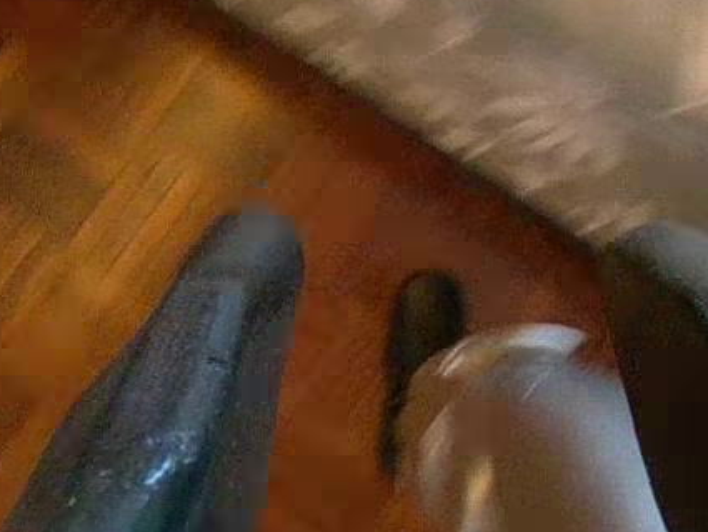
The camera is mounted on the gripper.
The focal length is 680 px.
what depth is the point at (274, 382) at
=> Approx. 8.1 centimeters
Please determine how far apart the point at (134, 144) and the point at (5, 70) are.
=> Approx. 16.9 centimeters
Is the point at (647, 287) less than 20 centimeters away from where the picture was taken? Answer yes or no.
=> Yes
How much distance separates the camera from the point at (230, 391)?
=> Approx. 6.5 centimeters
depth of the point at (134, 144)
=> Approx. 68.3 centimeters
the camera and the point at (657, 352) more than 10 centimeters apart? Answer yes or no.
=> No
